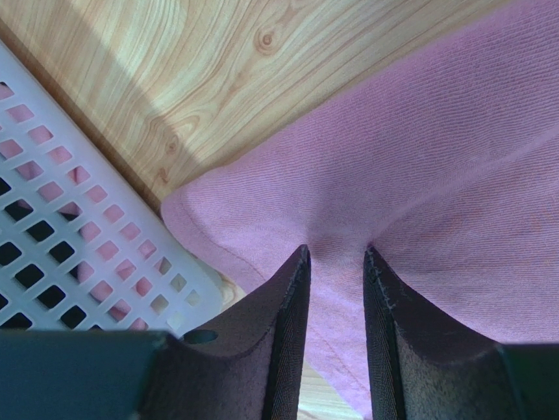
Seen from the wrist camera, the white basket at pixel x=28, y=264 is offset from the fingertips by 4 inches to the left.
